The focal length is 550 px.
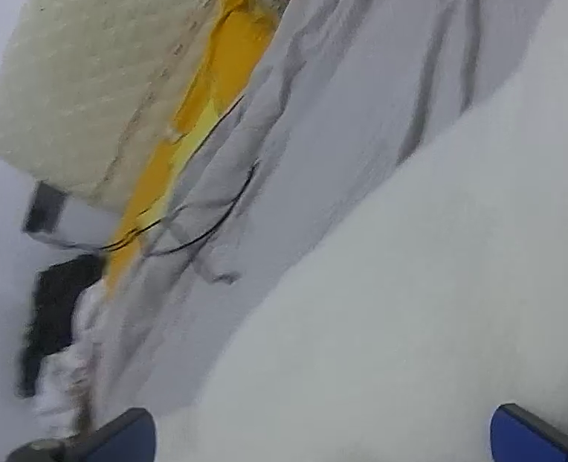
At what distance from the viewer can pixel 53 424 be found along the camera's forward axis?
3.955 feet

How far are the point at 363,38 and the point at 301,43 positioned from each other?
141mm

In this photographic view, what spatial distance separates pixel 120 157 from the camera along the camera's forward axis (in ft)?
3.91

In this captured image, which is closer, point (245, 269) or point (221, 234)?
point (245, 269)

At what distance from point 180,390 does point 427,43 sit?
456 millimetres

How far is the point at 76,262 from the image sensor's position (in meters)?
1.41

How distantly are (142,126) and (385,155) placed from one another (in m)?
0.85

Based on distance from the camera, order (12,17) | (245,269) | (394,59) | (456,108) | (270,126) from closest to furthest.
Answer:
(456,108)
(394,59)
(245,269)
(270,126)
(12,17)

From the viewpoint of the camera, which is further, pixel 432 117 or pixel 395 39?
pixel 395 39

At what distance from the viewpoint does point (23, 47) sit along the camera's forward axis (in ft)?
3.47

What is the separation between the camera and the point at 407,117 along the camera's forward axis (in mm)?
401

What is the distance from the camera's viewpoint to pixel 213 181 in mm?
747

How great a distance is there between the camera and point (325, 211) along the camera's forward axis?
0.48 metres

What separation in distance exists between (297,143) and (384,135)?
195mm

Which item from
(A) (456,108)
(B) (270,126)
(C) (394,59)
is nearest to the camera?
(A) (456,108)

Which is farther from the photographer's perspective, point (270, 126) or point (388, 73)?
point (270, 126)

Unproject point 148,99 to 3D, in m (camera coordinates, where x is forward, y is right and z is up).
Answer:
(1.126, -0.289, 0.282)

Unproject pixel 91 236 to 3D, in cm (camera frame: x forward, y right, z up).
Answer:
(139.6, -51.1, -0.8)

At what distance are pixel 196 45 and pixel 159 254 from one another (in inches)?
19.49

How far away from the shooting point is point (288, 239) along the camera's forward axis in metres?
0.54

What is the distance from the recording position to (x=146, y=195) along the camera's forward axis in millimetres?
1062

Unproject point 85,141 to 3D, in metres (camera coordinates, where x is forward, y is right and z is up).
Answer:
(1.176, -0.446, 0.206)

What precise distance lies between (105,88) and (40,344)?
64.0 cm
